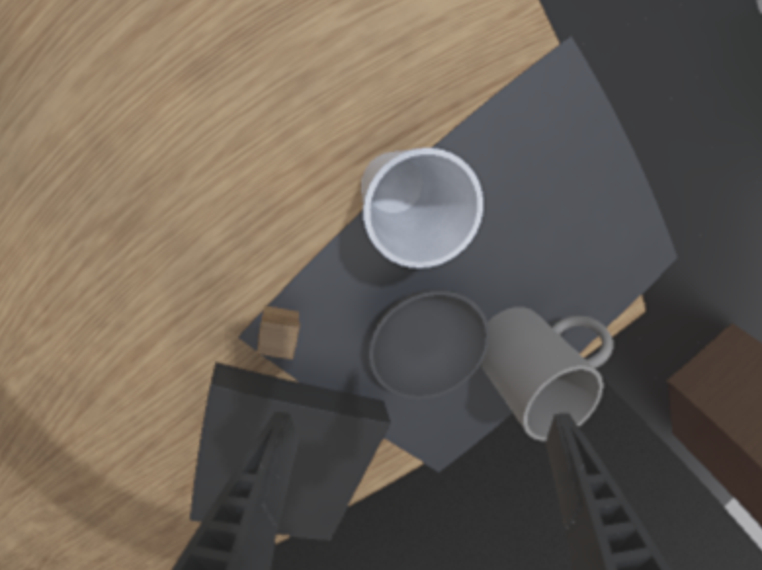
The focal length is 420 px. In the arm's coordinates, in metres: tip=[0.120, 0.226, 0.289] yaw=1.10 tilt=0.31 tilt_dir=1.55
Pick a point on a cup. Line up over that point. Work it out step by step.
Cup: at (421, 205)
Spot straight below the gripper: (334, 208)
Error right in the picture ≈ 0.063 m
Error up in the picture ≈ 0.000 m
Picture right, in the arm's axes = (cos(yaw), sin(yaw)) = (cos(1.10), sin(1.10)) = (0.454, 0.891)
Picture up, in the arm's axes = (-sin(yaw), cos(yaw)) = (-0.891, 0.454)
Move = error right · picture right + error up · picture up = 0.063 · (0.454, 0.891) + 0.000 · (-0.891, 0.454) = (0.029, 0.056) m
New position = tip + move = (0.120, 0.226) + (0.029, 0.056) = (0.149, 0.282) m
Distance to move = √(0.029² + 0.056²) = 0.063 m
Lined up already (within 0.02 m)? 0.063 ≥ 0.02, so no
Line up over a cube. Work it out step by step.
Cube: at (278, 332)
Spot straight below the gripper: (334, 208)
Error right in the picture ≈ -0.053 m
Error up in the picture ≈ -0.082 m
Picture right, in the arm's axes = (cos(yaw), sin(yaw)) = (cos(1.10), sin(1.10)) = (0.454, 0.891)
Picture up, in the arm's axes = (-sin(yaw), cos(yaw)) = (-0.891, 0.454)
Move = error right · picture right + error up · picture up = -0.053 · (0.454, 0.891) + (-0.082) · (-0.891, 0.454) = (0.049, -0.084) m
New position = tip + move = (0.120, 0.226) + (0.049, -0.084) = (0.169, 0.142) m
Distance to move = √(0.049² + (-0.084)²) = 0.097 m
Lined up already (within 0.02 m)? 0.097 ≥ 0.02, so no
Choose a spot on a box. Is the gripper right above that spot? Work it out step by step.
Box: at (323, 449)
Spot straight below the gripper: (334, 208)
Error right in the picture ≈ -0.035 m
Error up in the picture ≈ -0.204 m
Picture right, in the arm's axes = (cos(yaw), sin(yaw)) = (cos(1.10), sin(1.10)) = (0.454, 0.891)
Picture up, in the arm's axes = (-sin(yaw), cos(yaw)) = (-0.891, 0.454)
Move = error right · picture right + error up · picture up = -0.035 · (0.454, 0.891) + (-0.204) · (-0.891, 0.454) = (0.166, -0.124) m
New position = tip + move = (0.120, 0.226) + (0.166, -0.124) = (0.286, 0.102) m
Distance to move = √(0.166² + (-0.124)²) = 0.207 m
Lined up (within 0.02 m)? 0.207 ≥ 0.02, so no
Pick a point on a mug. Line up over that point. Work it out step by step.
Mug: at (540, 360)
Spot straight below the gripper: (334, 208)
Error right in the picture ≈ 0.140 m
Error up in the picture ≈ -0.108 m
Picture right, in the arm's axes = (cos(yaw), sin(yaw)) = (cos(1.10), sin(1.10)) = (0.454, 0.891)
Picture up, in the arm's axes = (-sin(yaw), cos(yaw)) = (-0.891, 0.454)
Move = error right · picture right + error up · picture up = 0.140 · (0.454, 0.891) + (-0.108) · (-0.891, 0.454) = (0.160, 0.076) m
New position = tip + move = (0.120, 0.226) + (0.160, 0.076) = (0.280, 0.302) m
Distance to move = √(0.160² + 0.076²) = 0.177 m
Lined up already (within 0.02 m)? 0.177 ≥ 0.02, so no
